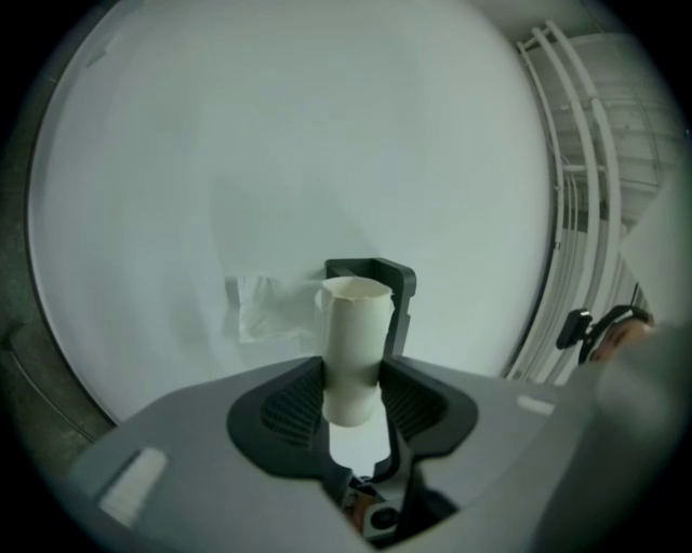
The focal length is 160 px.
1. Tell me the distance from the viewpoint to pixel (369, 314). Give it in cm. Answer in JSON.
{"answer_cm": 8.0}
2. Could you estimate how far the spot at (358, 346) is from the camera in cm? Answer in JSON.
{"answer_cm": 8.2}
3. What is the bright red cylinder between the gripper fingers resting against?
The cylinder is off-white, not red.
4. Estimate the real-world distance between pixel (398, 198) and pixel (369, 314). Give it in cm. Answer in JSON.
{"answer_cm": 23.6}
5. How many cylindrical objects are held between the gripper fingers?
There is one cylindrical object held between the gripper fingers.
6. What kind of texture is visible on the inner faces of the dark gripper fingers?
A ridged, grid-like texture
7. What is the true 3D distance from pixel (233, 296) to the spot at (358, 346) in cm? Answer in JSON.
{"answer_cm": 22.2}
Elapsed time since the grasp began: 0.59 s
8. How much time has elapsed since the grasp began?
The elapsed time since the grasp began is 0.59 s.
